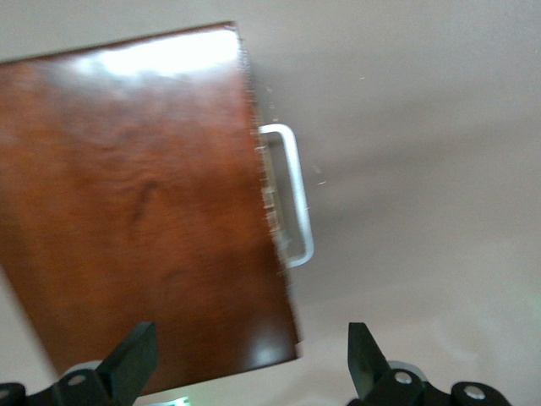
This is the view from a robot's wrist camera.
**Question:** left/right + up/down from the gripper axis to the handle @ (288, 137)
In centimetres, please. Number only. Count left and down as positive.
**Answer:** -3.3, -13.7

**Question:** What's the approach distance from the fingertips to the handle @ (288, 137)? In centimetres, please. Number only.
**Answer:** 34.1

